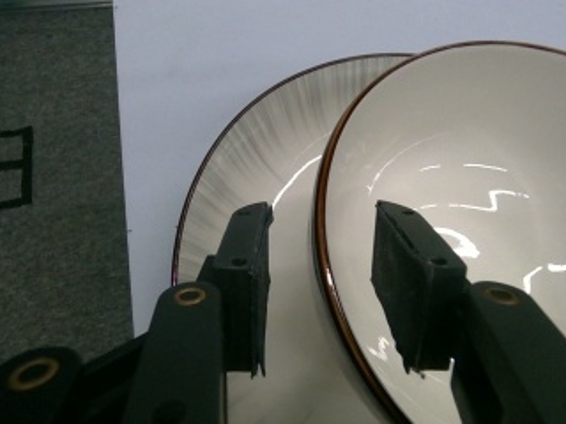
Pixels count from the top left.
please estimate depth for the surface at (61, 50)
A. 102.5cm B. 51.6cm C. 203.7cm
A. 102.5cm
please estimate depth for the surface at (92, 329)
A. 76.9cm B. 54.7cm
A. 76.9cm
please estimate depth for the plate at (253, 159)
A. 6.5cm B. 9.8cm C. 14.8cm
C. 14.8cm
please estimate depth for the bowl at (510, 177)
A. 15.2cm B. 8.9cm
A. 15.2cm
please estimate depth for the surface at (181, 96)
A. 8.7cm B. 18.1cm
B. 18.1cm
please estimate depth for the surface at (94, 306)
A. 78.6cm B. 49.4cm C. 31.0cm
A. 78.6cm
